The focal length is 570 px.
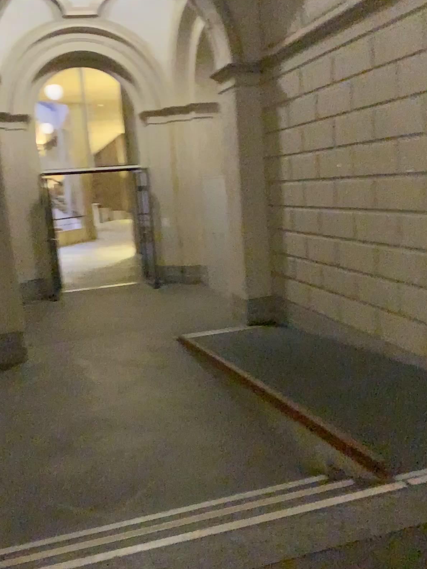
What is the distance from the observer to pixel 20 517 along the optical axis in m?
3.27

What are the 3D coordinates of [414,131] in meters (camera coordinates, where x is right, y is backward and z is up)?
(1.48, -4.22, 1.12)

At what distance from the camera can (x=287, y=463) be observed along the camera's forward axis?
3.65 m

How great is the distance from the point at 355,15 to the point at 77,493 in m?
4.21

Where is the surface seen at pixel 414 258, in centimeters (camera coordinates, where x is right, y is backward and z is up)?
(155, -445, 20)

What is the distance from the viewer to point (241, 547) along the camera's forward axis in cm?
225

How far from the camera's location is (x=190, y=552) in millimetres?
2233

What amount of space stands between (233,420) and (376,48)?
311 cm

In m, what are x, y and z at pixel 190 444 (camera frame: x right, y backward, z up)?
(-0.16, -4.05, -1.13)

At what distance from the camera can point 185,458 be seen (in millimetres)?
3864

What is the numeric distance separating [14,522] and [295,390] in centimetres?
202

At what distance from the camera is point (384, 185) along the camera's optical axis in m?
4.67

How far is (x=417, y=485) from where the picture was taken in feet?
8.56

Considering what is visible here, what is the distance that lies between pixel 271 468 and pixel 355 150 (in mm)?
2833

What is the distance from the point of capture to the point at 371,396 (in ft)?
12.8

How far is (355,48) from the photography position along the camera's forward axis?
478 centimetres
